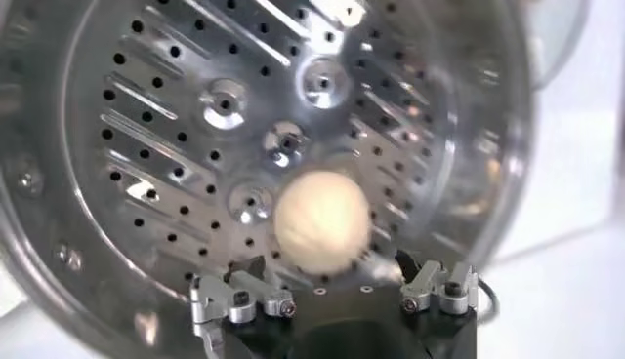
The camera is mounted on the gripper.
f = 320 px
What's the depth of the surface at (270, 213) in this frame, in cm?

25 cm

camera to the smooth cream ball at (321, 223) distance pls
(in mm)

209 mm

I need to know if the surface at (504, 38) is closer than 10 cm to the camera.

nope

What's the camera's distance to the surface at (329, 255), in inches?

8 in

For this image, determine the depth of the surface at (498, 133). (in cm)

21 cm

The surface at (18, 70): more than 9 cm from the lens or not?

yep

